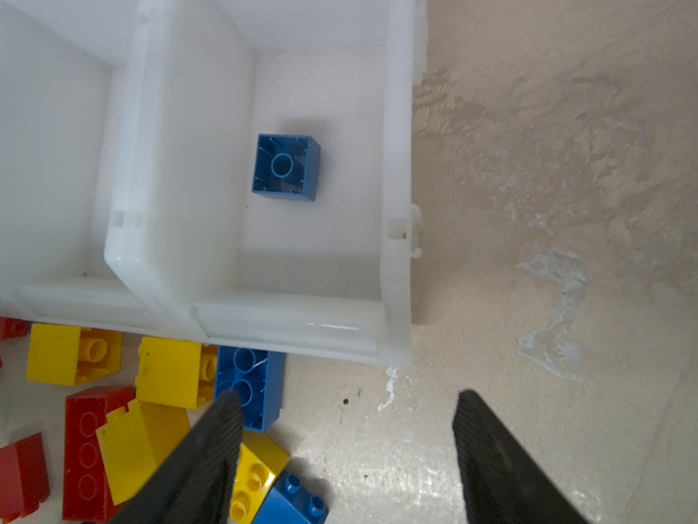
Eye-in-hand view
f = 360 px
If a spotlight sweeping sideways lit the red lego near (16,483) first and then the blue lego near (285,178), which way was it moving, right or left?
Right.
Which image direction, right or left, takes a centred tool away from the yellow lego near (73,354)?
Right.
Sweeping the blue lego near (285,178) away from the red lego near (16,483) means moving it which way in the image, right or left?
Right.
